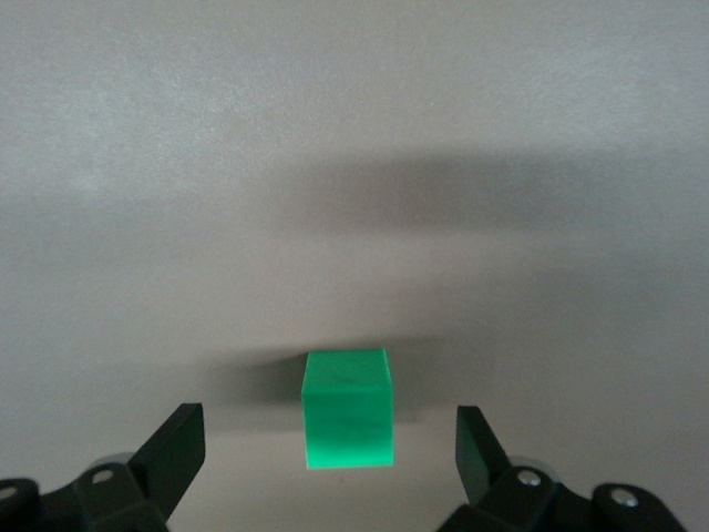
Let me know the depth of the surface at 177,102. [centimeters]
Its depth is about 15.8 centimeters.
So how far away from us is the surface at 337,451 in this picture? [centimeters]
Estimated at 16.0 centimeters.
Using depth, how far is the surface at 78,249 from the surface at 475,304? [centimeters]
Straight line: 16.3 centimeters.
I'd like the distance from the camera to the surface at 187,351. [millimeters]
Its depth is about 180 millimeters.
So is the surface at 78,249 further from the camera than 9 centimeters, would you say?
Yes
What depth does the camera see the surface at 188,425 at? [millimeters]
That's 138 millimeters.
